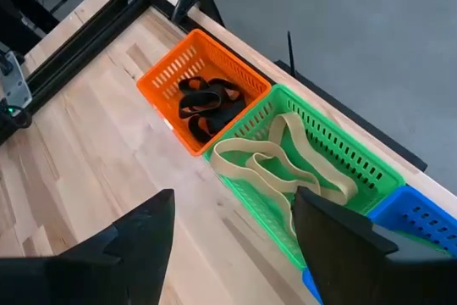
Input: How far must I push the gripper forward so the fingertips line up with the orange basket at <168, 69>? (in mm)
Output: Close to 297 mm.
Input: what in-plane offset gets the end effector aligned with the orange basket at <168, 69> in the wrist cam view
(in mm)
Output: 69 mm to the left and 31 mm up, roughly.
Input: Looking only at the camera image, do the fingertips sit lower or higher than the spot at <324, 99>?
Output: In the camera image, the fingertips appear lower than the spot at <324, 99>.
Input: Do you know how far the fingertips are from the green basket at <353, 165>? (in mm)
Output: roughly 203 mm
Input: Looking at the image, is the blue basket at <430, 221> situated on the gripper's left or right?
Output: Right for the blue basket at <430, 221>.
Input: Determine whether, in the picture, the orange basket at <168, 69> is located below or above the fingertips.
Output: In the picture, the orange basket at <168, 69> is above the fingertips.
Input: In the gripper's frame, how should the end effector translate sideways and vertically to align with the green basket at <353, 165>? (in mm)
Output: The sideways and vertical offset from the gripper's axis to the green basket at <353, 165> is 127 mm to the right and 49 mm down.
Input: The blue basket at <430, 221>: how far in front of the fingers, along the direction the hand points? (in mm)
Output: About 88 mm.
